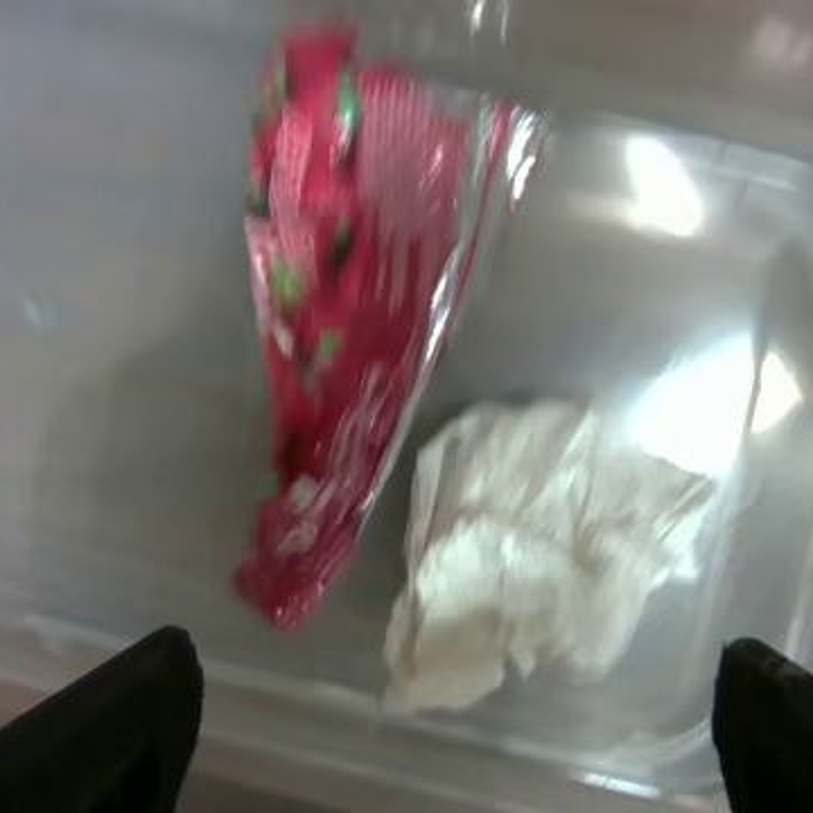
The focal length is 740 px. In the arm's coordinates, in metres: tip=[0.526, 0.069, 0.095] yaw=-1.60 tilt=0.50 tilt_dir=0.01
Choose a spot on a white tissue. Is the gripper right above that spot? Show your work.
White tissue: at (556, 518)
Where the gripper would land: (460, 600)
Offset right in the picture ≈ 0.018 m
Offset up in the picture ≈ 0.015 m
Picture right, in the arm's axes = (cos(yaw), sin(yaw)) = (cos(-1.60), sin(-1.60)) = (-0.029, -1.000)
Picture up, in the arm's axes = (-sin(yaw), cos(yaw)) = (1.000, -0.029)
Move = offset right × picture right + offset up × picture up = 0.018 × (-0.029, -1.000) + 0.015 × (1.000, -0.029) = (0.014, -0.018) m
Goal = tip + move = (0.526, 0.069) + (0.014, -0.018) = (0.540, 0.051) m
Distance to move = √(0.014² + (-0.018)²) = 0.023 m
Lined up (within 0.02 m)? 0.023 ≥ 0.02, so no
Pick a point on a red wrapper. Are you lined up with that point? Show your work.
Red wrapper: at (376, 161)
Where the gripper would land: (460, 600)
Offset right in the picture ≈ -0.020 m
Offset up in the picture ≈ 0.086 m
Picture right, in the arm's axes = (cos(yaw), sin(yaw)) = (cos(-1.60), sin(-1.60)) = (-0.029, -1.000)
Picture up, in the arm's axes = (-sin(yaw), cos(yaw)) = (1.000, -0.029)
Move = offset right × picture right + offset up × picture up = -0.020 × (-0.029, -1.000) + 0.086 × (1.000, -0.029) = (0.087, 0.018) m
Goal = tip + move = (0.526, 0.069) + (0.087, 0.018) = (0.613, 0.087) m
Distance to move = √(0.087² + 0.018²) = 0.089 m
Lined up (within 0.02 m)? 0.089 ≥ 0.02, so no
